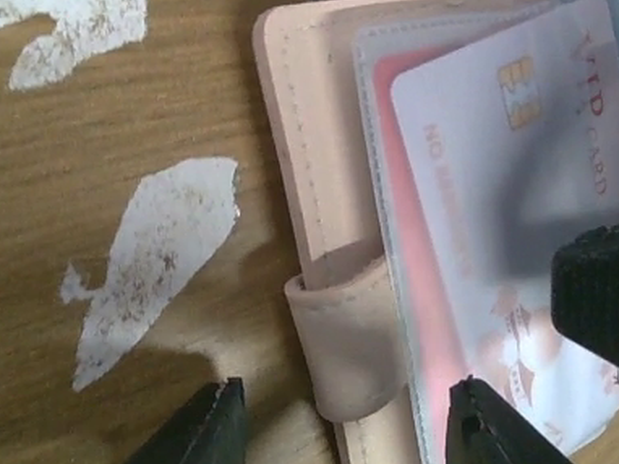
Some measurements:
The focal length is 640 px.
The spot at (251, 401) has a depth from the camera of 10.3 centimeters.
The spot at (467, 383) has a depth from the camera of 9.2 centimeters.
The spot at (342, 28) has a depth from the camera of 9.6 centimeters.
The spot at (582, 38) has a depth from the camera of 11.4 centimeters.
The spot at (25, 41) has a depth from the camera of 8.0 centimeters.
The spot at (367, 339) has a depth from the camera of 10.0 centimeters.
From the lens, the spot at (388, 271) is about 10.0 centimeters away.
Measured in 3D, the distance from the spot at (367, 339) to the spot at (251, 401) is 2.1 centimeters.
